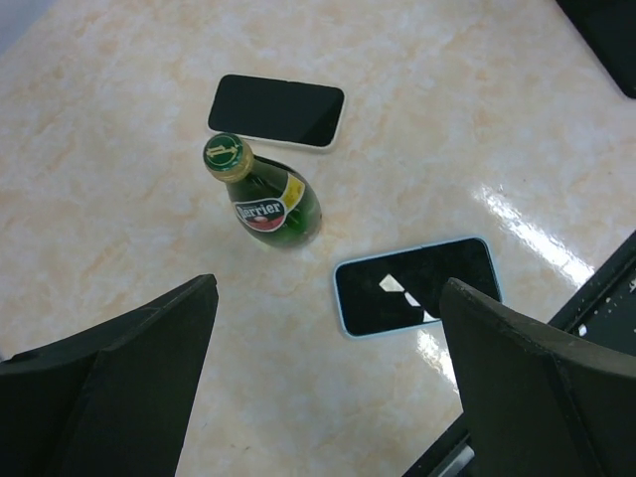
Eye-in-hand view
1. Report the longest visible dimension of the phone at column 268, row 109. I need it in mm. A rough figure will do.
147
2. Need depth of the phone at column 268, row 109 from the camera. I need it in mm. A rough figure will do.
424
